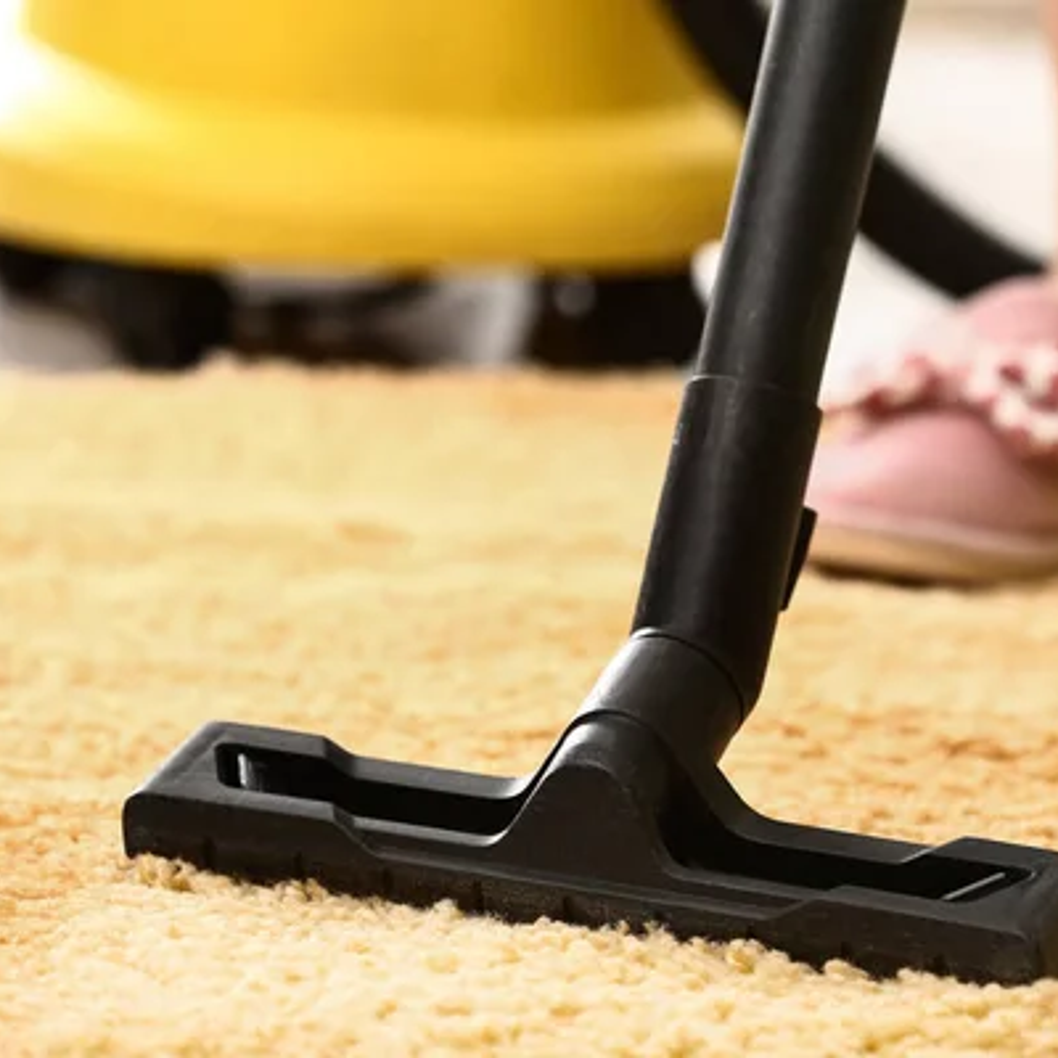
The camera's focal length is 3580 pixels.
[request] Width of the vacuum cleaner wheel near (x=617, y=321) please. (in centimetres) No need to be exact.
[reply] Approx. 5 centimetres.
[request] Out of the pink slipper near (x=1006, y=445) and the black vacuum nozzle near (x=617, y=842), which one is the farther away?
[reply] The pink slipper.
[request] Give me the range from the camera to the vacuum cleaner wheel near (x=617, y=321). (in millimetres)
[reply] Approx. 1891 millimetres.
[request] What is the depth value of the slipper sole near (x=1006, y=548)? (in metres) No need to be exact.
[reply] Approx. 1.41 metres.
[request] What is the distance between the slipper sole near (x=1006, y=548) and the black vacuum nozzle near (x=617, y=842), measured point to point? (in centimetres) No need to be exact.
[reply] Approx. 44 centimetres.
